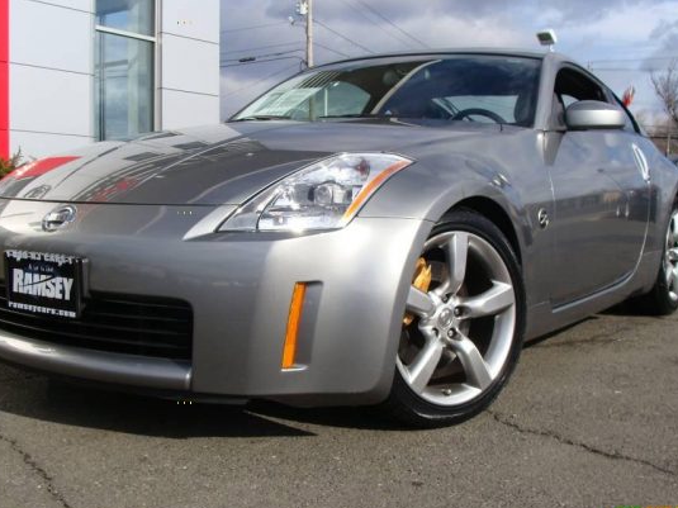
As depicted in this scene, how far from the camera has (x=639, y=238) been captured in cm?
415

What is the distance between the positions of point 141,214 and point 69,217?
0.29 m

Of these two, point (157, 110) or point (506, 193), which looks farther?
point (157, 110)

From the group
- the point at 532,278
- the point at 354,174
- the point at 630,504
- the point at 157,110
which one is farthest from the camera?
the point at 157,110

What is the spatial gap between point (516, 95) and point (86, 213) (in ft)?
6.55

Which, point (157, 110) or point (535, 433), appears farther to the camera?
point (157, 110)

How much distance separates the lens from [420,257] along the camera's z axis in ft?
8.61

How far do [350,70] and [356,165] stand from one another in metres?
1.71

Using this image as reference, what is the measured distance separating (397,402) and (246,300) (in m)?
0.61

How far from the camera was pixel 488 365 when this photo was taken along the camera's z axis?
2.86 m

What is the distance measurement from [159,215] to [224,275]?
34cm

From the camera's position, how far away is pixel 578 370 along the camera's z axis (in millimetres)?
3500

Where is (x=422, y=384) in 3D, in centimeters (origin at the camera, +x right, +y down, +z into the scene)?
(27, 42, 257)

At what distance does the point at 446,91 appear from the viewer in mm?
3623

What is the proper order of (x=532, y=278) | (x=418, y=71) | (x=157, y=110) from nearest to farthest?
(x=532, y=278), (x=418, y=71), (x=157, y=110)

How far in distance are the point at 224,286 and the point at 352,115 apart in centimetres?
157

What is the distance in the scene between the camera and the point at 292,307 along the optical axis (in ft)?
7.49

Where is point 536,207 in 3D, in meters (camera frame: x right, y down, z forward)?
(0.77, -0.18, 3.12)

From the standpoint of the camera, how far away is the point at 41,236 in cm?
255

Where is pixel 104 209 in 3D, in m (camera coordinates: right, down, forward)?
(-0.75, -0.14, 2.55)

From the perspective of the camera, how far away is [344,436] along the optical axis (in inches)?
103

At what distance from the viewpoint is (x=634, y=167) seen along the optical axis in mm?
4192
